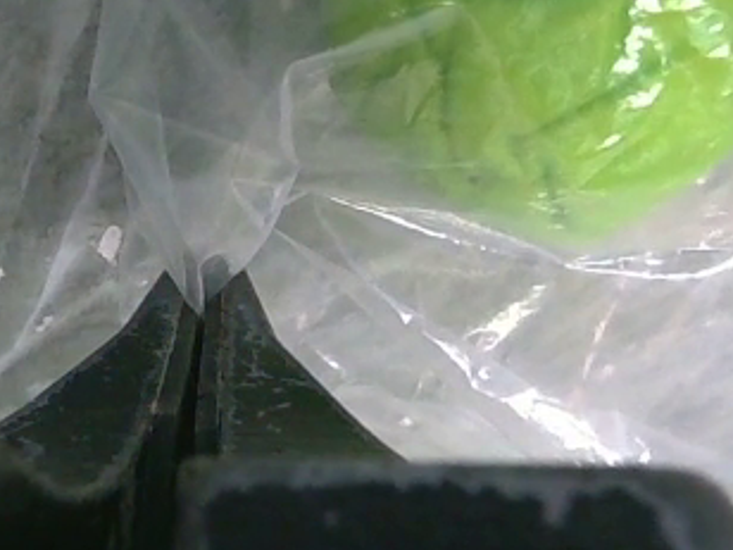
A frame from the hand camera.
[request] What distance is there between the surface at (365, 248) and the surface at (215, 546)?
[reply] About 0.155 m.
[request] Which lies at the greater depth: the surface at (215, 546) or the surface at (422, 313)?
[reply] The more distant is the surface at (422, 313).
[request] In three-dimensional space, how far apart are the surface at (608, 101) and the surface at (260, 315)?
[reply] I'd say 0.051 m.
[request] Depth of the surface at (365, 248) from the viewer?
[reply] I'd say 0.187 m.
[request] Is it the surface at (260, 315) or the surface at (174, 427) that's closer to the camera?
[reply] The surface at (174, 427) is closer.
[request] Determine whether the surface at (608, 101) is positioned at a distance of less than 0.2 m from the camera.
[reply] yes
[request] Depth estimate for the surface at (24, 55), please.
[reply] 0.134 m from the camera.
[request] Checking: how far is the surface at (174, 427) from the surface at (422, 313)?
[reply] They're about 0.127 m apart.
